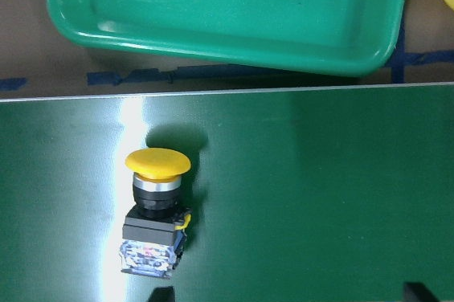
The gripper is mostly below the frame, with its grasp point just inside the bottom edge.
- how far in front of the tool tip is the yellow button near (157, 164), along the approach
Options: 7.2 cm | 11.7 cm | 18.9 cm | 4.4 cm
- 7.2 cm
- Is the pointing axis of your fingers within 4 cm of the yellow button near (157, 164)?
Options: No | Yes
- No
